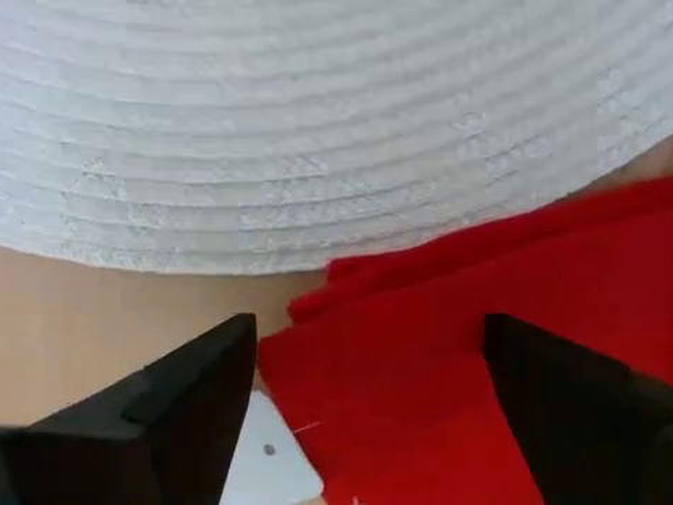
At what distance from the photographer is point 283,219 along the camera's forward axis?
10.5cm

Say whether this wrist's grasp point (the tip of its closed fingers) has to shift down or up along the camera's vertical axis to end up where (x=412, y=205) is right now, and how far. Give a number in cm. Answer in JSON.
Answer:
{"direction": "up", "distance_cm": 3.1}

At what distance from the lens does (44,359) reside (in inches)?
4.54

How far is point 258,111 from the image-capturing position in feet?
0.326

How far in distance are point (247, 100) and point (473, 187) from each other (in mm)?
54

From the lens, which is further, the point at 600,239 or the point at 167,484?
the point at 600,239

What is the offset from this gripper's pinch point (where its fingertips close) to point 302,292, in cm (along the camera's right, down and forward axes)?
(-1.7, -1.0, 0.1)

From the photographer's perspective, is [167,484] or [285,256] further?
[285,256]

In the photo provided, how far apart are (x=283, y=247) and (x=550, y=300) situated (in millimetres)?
65

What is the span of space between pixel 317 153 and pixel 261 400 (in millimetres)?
61

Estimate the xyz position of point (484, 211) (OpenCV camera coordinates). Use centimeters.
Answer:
(3.4, -1.0, 10.6)

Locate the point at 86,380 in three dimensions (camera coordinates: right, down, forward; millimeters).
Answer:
(-65, 33, 117)

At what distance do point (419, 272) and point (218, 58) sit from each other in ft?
0.212

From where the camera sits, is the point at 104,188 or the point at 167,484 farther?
the point at 104,188

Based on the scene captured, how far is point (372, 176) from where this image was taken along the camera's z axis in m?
0.103

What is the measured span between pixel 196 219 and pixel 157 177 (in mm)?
13

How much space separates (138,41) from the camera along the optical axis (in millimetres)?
95

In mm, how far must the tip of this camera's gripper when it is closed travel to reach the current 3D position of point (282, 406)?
29

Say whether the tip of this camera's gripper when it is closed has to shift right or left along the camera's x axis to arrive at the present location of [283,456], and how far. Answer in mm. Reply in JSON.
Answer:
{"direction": "left", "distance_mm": 22}

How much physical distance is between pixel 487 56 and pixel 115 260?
0.096 metres

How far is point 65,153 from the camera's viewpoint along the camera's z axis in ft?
0.329

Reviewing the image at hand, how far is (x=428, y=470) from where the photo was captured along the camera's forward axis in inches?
4.57

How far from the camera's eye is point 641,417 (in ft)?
0.200

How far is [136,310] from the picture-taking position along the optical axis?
112mm

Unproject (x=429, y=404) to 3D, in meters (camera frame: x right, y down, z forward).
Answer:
(0.023, 0.037, 0.111)
